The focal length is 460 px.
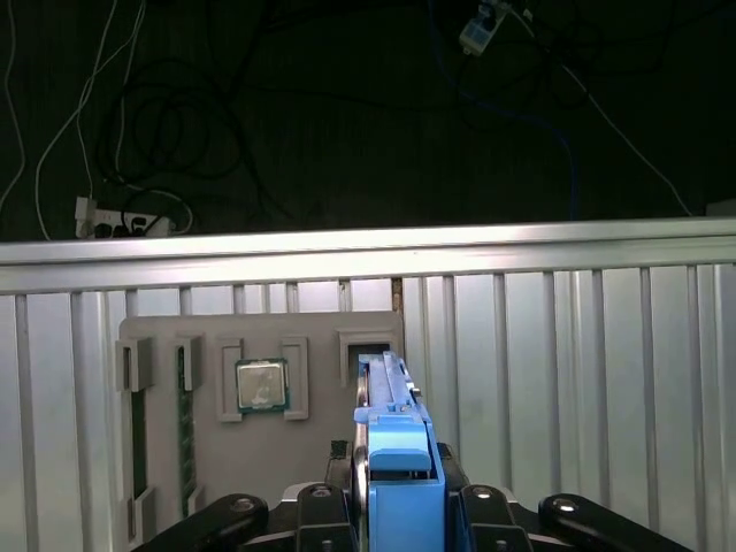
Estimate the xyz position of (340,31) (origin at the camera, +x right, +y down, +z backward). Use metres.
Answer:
(-0.069, -0.642, -1.157)

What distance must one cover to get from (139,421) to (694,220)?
44.9cm

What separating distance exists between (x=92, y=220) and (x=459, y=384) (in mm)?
1097

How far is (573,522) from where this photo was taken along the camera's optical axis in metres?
0.10

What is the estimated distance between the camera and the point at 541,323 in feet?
1.16

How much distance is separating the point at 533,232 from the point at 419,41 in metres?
1.01

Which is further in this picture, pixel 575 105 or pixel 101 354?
pixel 575 105

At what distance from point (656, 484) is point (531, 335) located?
0.524 ft

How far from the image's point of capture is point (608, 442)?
359mm

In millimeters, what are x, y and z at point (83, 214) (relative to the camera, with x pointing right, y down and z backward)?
(-697, -166, -1104)

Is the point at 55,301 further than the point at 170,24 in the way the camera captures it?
No

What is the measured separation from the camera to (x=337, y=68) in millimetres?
1159

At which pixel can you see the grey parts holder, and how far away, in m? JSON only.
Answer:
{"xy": [312, 334], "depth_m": 0.333}

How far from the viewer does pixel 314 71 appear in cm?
115.6

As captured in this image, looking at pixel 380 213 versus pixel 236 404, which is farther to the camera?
pixel 380 213

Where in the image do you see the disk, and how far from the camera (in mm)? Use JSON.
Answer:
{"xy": [397, 442], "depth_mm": 128}

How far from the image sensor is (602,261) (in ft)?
1.17

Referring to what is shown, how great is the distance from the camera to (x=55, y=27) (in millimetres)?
1135

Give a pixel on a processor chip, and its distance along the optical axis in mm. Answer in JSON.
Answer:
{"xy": [261, 385], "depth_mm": 322}

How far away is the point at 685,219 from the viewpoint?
35.8cm
